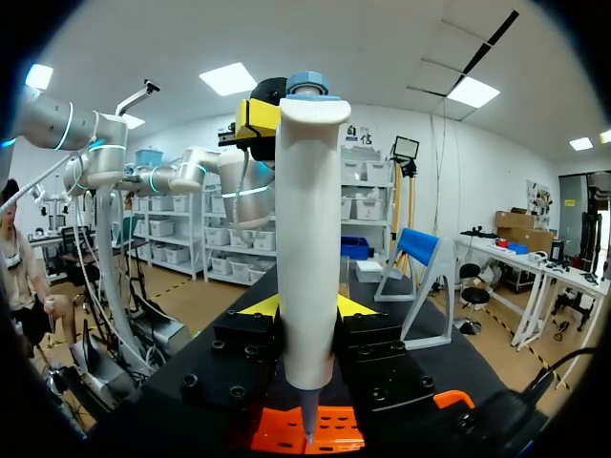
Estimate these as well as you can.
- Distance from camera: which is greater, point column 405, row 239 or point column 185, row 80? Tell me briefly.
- Point column 185, row 80 is further.
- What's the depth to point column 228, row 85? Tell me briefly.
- Point column 228, row 85 sits about 1.97 metres away.
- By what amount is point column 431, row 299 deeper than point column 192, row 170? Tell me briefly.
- Depth difference is 1.47 metres.
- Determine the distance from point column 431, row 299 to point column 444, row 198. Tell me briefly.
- It comes to 1.43 metres.
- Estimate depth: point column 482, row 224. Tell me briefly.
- Depth: 2.36 metres.
